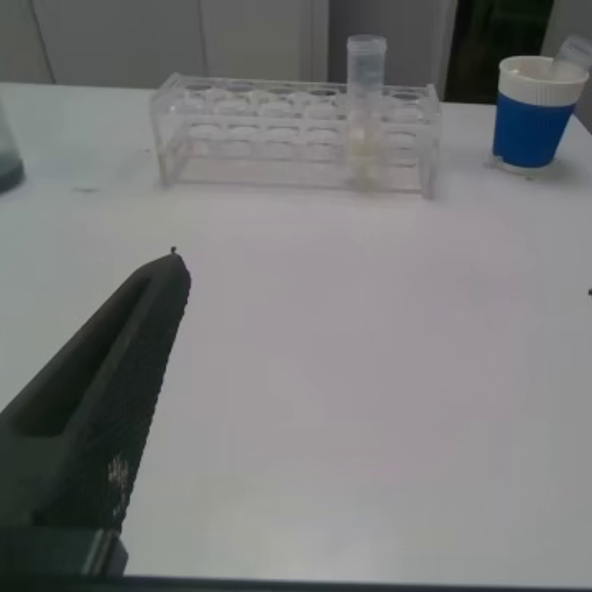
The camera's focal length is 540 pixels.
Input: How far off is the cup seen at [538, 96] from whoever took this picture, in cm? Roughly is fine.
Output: Approximately 46 cm.
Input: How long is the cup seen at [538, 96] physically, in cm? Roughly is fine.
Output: close to 10 cm
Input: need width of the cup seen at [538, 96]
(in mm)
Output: Something like 64 mm.
